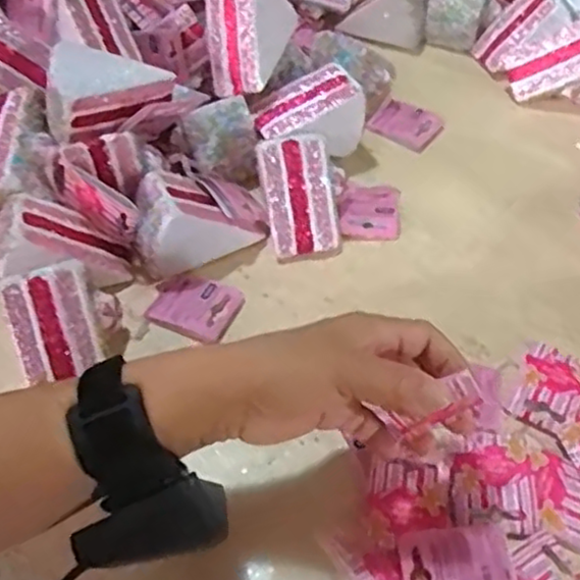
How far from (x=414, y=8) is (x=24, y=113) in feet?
1.17

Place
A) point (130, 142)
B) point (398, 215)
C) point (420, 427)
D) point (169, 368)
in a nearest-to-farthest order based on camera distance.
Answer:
1. point (169, 368)
2. point (420, 427)
3. point (130, 142)
4. point (398, 215)

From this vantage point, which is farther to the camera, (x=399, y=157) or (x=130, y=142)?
(x=399, y=157)

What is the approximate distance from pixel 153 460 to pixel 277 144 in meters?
0.25

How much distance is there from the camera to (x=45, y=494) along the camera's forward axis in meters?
0.34

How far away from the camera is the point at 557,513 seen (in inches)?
15.83

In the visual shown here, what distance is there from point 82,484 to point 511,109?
469 mm

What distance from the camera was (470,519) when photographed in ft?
1.30

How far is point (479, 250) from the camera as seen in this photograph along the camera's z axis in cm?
53.5

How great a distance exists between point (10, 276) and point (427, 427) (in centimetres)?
25.6

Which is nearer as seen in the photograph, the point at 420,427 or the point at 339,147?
the point at 420,427

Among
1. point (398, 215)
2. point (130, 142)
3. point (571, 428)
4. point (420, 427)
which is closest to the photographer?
point (420, 427)

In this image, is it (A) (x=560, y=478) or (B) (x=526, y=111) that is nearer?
(A) (x=560, y=478)

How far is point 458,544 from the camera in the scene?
1.250 feet

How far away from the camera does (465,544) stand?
38.1 cm

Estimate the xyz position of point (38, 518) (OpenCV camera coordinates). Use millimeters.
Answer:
(-116, 105, 347)

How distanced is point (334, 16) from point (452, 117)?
166mm

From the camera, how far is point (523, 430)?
0.43 metres

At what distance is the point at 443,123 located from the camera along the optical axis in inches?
23.55

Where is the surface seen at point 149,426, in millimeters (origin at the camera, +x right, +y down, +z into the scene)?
(-65, 63, 340)

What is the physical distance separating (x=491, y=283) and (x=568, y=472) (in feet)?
0.50

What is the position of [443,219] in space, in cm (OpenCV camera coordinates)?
(12.1, -5.5, 54.8)

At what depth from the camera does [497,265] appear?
0.53m
